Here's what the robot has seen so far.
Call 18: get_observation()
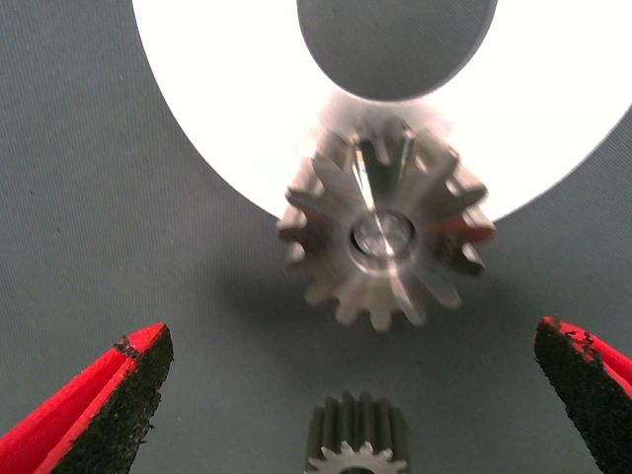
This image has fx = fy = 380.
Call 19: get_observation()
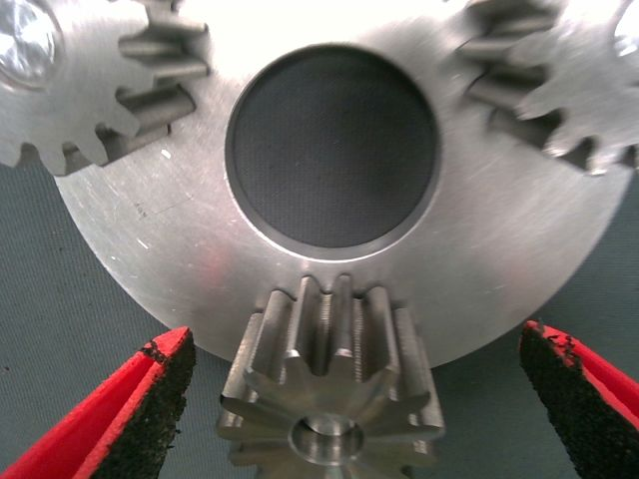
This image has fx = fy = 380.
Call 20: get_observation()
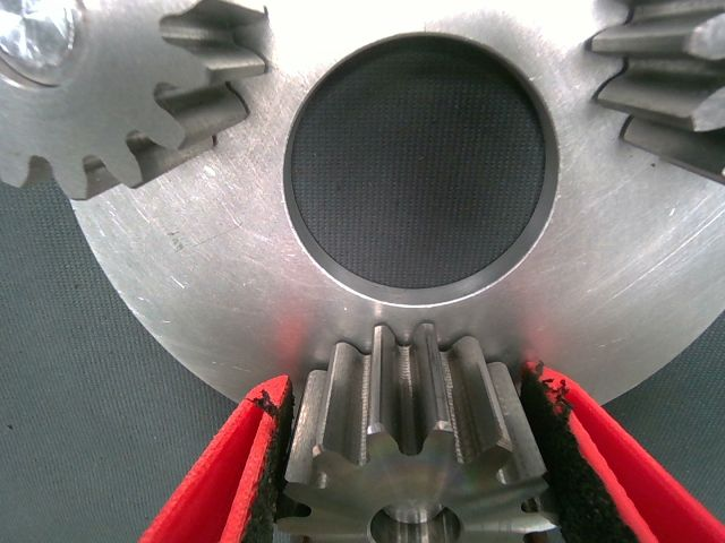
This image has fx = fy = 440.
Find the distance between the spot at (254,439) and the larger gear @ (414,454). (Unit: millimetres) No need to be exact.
28 millimeters
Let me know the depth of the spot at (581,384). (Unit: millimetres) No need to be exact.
97 millimeters
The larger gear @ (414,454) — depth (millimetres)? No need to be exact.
71 millimeters
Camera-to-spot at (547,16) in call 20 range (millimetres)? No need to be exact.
66 millimeters
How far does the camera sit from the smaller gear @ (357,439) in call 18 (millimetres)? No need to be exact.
151 millimeters
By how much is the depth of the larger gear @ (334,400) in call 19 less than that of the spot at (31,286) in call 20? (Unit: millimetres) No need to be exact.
21 millimeters
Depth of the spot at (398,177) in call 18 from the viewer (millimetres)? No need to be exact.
89 millimeters
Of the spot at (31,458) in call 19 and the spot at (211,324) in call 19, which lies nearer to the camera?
the spot at (31,458) in call 19
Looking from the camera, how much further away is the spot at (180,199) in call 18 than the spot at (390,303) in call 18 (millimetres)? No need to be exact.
24 millimeters
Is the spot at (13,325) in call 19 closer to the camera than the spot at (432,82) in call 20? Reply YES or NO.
NO
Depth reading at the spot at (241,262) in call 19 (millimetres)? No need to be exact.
101 millimeters
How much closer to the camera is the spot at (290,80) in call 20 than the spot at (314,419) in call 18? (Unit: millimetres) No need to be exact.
100 millimeters
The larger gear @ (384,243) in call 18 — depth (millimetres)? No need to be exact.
96 millimeters
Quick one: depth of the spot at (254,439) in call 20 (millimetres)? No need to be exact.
76 millimeters
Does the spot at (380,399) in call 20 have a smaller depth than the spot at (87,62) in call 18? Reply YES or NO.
YES
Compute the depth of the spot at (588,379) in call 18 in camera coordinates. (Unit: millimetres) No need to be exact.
78 millimeters
